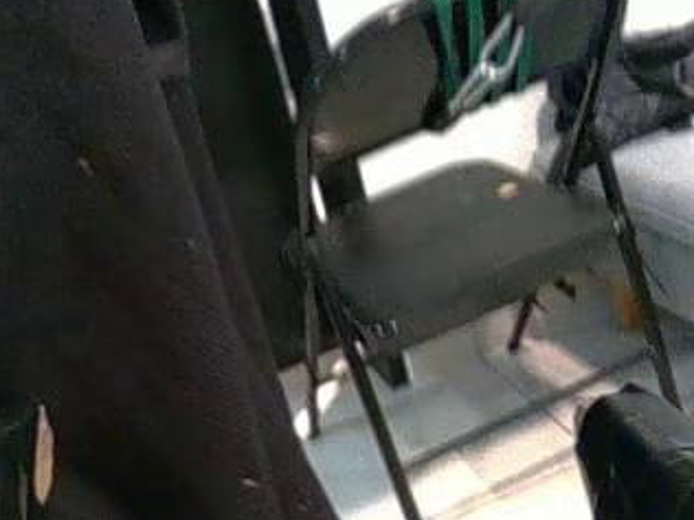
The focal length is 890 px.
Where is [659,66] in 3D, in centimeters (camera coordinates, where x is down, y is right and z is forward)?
(-23.9, 38.7, 118.2)

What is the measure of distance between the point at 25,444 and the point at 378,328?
0.880 metres

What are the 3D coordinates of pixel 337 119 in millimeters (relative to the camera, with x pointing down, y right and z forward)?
(-148, -12, 956)

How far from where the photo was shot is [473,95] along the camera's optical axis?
99.8 cm

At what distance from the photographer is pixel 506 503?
111.5cm

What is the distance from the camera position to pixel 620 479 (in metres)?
0.094

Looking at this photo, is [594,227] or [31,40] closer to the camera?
[31,40]

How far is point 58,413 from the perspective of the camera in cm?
9.7

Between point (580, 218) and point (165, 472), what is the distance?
95.4 centimetres

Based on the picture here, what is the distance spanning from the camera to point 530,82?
1.016 meters

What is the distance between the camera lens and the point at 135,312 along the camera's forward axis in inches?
4.37

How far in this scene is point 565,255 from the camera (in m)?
1.004

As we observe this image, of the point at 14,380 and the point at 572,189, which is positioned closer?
the point at 14,380

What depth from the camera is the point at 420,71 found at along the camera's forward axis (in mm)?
970

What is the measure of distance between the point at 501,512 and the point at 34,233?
1.073m

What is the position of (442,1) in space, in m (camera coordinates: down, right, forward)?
(-0.264, 0.095, 0.947)

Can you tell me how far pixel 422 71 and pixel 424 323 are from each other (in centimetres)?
26.8

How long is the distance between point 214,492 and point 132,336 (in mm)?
23

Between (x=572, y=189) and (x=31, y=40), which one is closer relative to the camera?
(x=31, y=40)

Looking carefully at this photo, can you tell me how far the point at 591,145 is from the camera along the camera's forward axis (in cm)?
106.0
